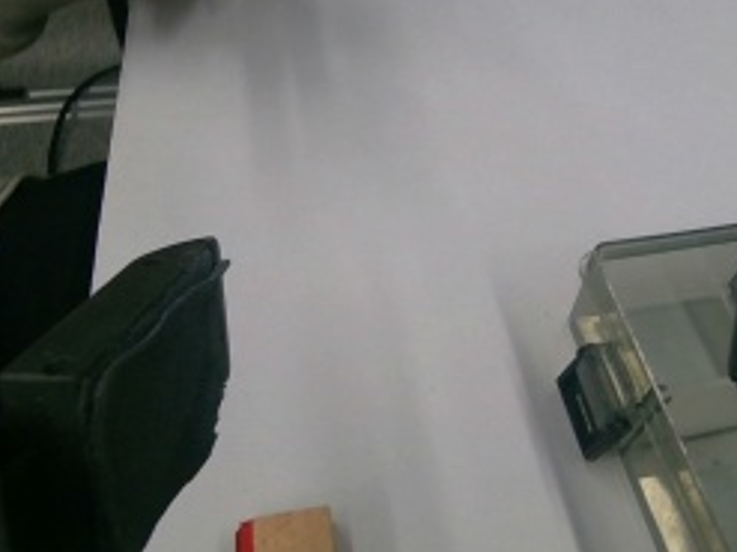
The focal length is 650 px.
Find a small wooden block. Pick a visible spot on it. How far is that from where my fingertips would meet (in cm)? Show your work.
Where the fingertips would meet: at (476, 267), depth: about 11.2 cm
Small wooden block: at (287, 538), depth: about 16.6 cm
Forward = object depth - fingertip depth = 16.6 - 11.2 = 5.4 cm
Right of the fingertips: about -4.4 cm
Down from the fingertips: about 7.3 cm
Straight-line distance = sqrt(forward^2 + right^2 + down^2) = sqrt(5.4^2 + (-4.4)^2 + 7.3^2) = 10.1 cm
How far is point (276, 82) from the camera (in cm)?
29.7
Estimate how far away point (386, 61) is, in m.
0.31
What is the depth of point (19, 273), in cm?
29.9
